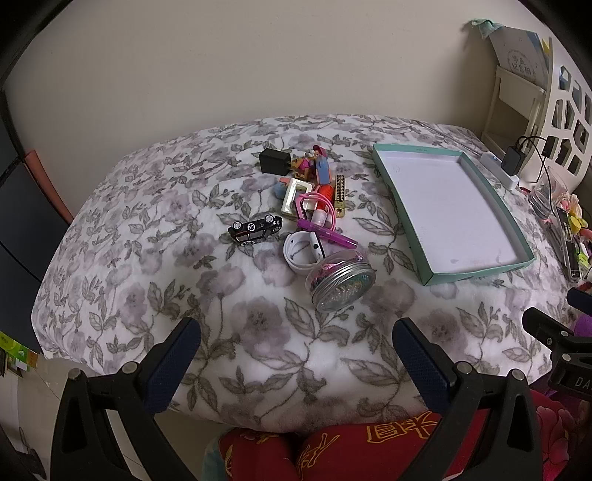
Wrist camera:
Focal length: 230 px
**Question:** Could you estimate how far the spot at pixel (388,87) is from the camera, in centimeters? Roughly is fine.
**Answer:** Estimated at 48 centimeters.

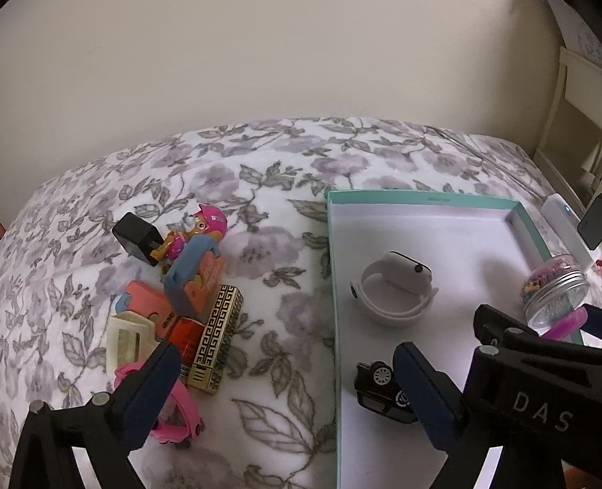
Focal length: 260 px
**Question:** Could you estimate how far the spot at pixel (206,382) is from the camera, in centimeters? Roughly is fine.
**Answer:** Estimated at 14 centimeters.

